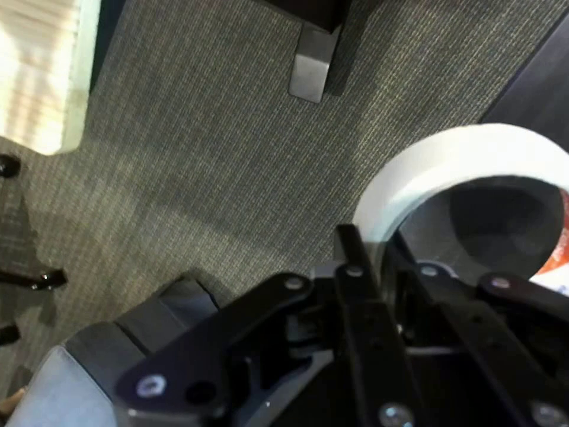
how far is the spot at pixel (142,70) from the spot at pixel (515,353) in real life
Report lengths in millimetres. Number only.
1311

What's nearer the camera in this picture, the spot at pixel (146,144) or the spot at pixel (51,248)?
spot at pixel (146,144)

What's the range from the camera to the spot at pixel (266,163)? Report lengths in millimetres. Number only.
1157

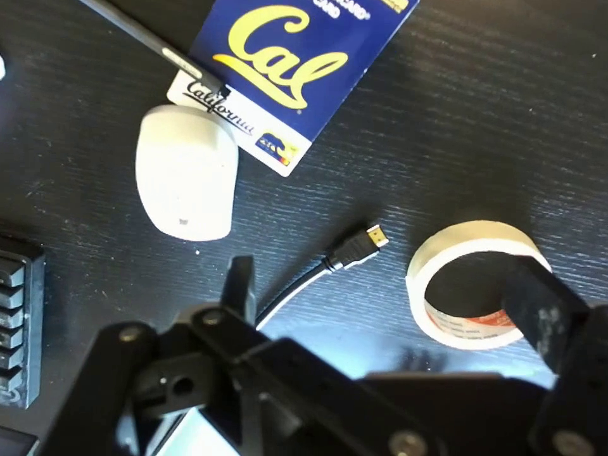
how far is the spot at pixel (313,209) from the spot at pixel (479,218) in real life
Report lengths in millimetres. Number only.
115

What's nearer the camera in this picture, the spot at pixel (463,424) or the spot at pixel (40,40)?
spot at pixel (463,424)

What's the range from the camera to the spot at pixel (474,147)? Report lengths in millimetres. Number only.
297

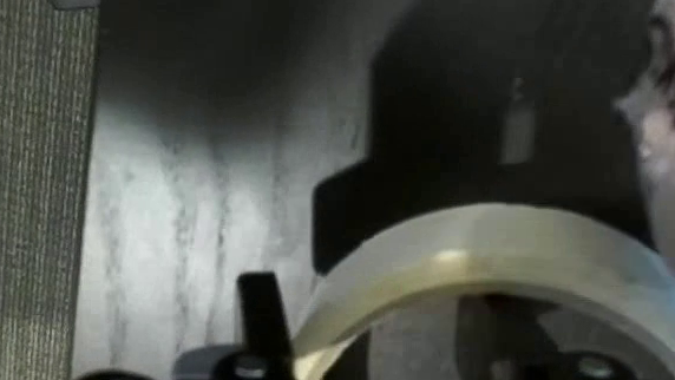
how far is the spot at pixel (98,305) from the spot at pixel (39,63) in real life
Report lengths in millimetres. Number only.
925

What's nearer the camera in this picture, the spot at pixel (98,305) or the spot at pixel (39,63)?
spot at pixel (98,305)

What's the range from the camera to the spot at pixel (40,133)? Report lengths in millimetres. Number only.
1088

